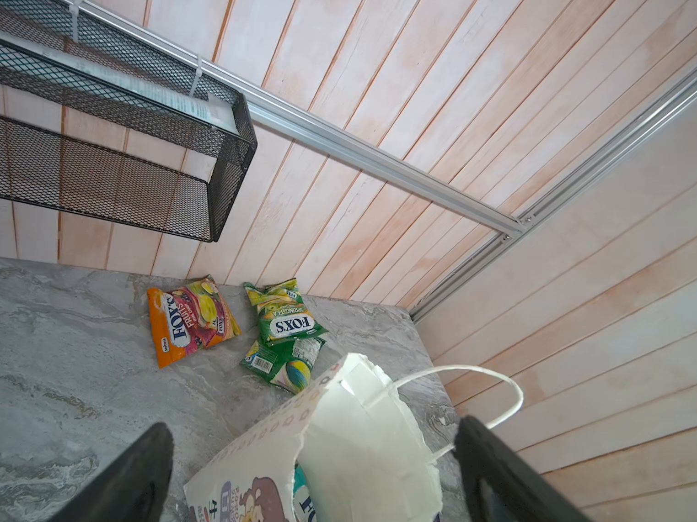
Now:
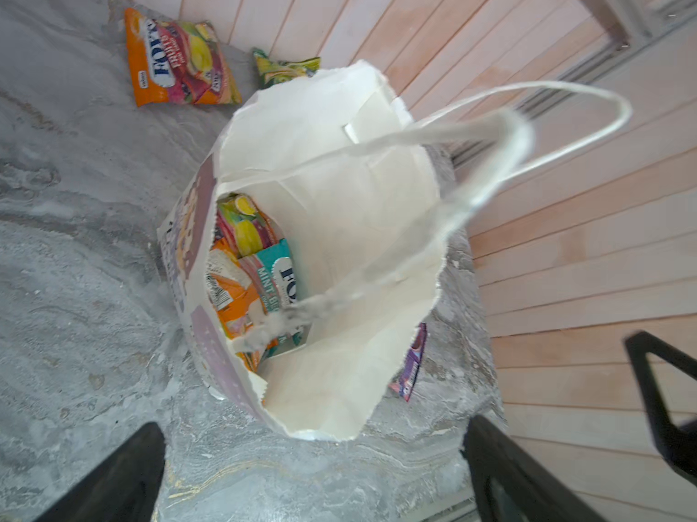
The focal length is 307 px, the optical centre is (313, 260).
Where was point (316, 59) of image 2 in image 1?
[292, 279]
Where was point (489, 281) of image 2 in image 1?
hidden
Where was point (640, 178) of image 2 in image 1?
[557, 327]
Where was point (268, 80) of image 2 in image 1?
[260, 309]
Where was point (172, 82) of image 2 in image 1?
[188, 341]
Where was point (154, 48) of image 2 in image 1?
[173, 317]
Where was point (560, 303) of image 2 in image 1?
[542, 443]
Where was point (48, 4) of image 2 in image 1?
[89, 302]
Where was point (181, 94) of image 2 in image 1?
[194, 346]
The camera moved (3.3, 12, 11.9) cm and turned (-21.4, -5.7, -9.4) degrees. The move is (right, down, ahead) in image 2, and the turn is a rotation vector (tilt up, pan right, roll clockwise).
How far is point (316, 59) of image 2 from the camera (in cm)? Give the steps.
In image 1: (292, 279)
Lens distortion: small, but non-square pixels can throw off triangulation
Estimated depth ≈ 55.8 cm
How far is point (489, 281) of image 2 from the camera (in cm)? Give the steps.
In image 1: hidden, so can't triangulate
Estimated depth ≈ 76.4 cm
